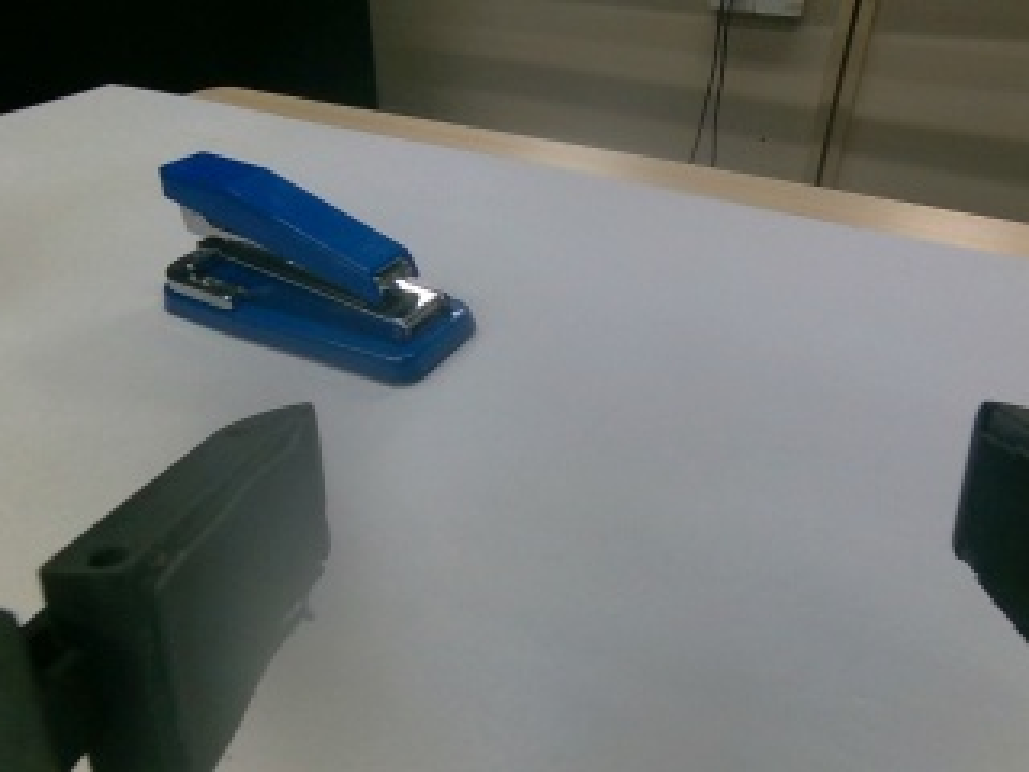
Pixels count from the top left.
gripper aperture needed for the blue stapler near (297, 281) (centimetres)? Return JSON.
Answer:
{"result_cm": 5.8}
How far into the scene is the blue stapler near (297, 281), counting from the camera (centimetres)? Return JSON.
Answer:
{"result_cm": 27.0}
